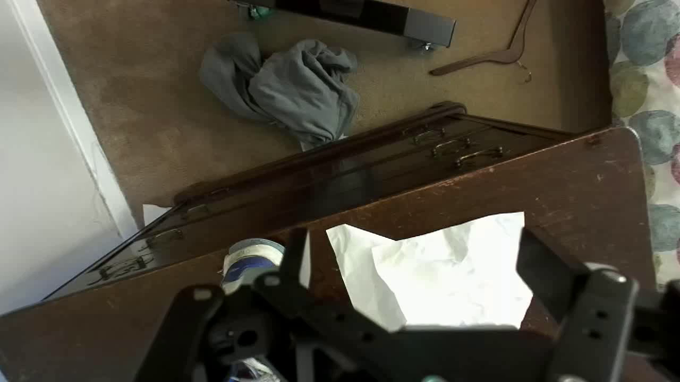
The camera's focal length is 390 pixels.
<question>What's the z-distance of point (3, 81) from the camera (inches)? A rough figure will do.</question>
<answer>40 in</answer>
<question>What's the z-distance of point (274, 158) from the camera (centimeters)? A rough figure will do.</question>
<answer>127 cm</answer>
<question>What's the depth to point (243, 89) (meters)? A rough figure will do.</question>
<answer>1.15 m</answer>
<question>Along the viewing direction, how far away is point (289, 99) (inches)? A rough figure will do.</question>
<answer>42 in</answer>
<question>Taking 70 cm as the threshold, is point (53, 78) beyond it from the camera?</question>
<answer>yep</answer>
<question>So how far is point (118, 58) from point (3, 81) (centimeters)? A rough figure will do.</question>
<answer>30 cm</answer>
